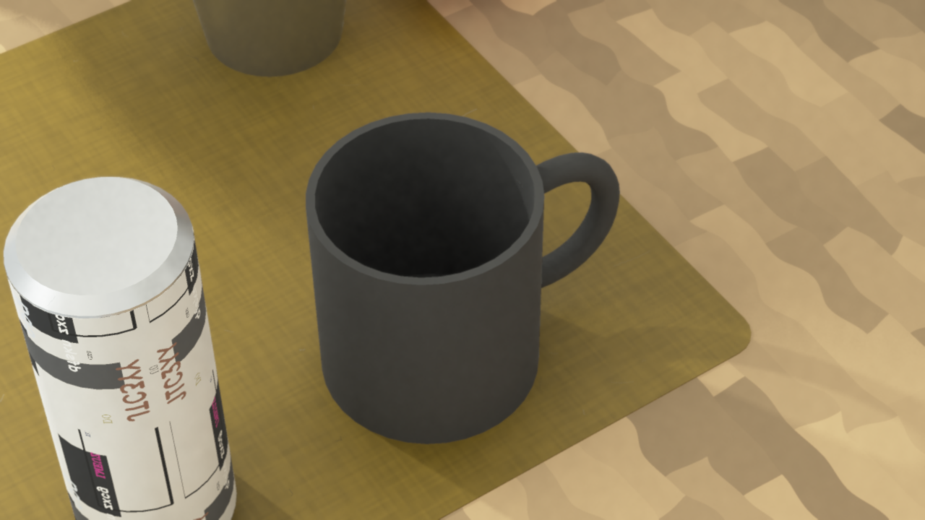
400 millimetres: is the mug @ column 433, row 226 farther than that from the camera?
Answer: Yes
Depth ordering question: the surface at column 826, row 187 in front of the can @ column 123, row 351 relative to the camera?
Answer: No
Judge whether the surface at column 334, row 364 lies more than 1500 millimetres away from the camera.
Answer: No
